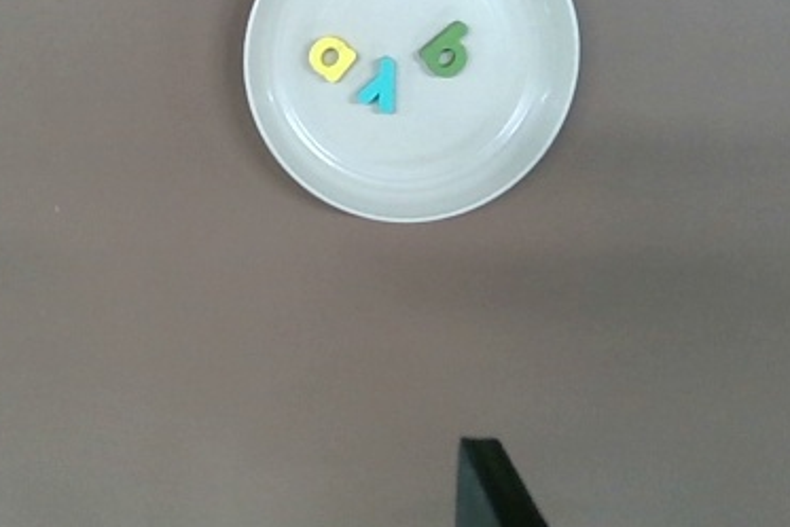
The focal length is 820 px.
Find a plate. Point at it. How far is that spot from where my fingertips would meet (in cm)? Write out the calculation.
Where the fingertips would meet: at (224, 456), depth ≈ 16.4 cm
Plate: at (411, 53), depth ≈ 50.2 cm
Forward = object depth − fingertip depth = 50.2 − 16.4 = 33.8 cm
Right of the fingertips ≈ 9.2 cm
Down from the fingertips ≈ -12.3 cm
Distance = √(forward² + right² + down²) = √(33.8² + 9.2² + (-12.3)²) = 37.1 cm
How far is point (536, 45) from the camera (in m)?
0.490
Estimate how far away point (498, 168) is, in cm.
50.7
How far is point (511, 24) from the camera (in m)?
0.492
